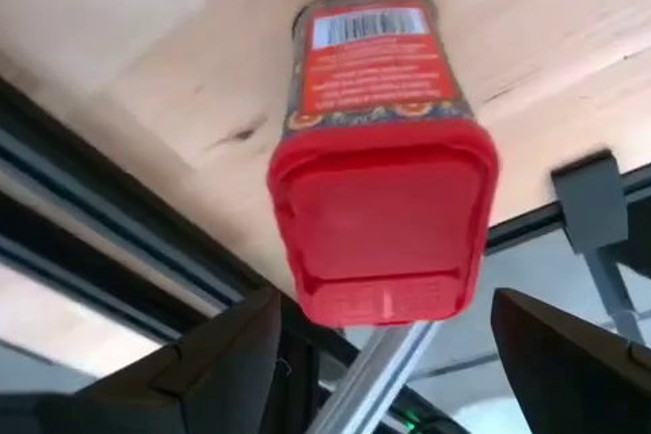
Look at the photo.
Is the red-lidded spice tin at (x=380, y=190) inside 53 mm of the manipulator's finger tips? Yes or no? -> yes
